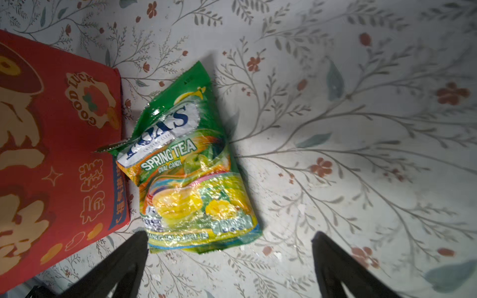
Along the direction of approach, how far does the green-yellow packet seen at <191, 168> lie ahead of the tips? No need to be exact. Reply in plain English.

The forward offset of the green-yellow packet seen at <191, 168> from the gripper's fingertips along the gripper's pointing direction is 7 cm.

Which side would I find the green-yellow packet seen at <191, 168> on relative to my fingers, left or right? Reply in plain English.

Relative to the end effector, the green-yellow packet seen at <191, 168> falls on the left.

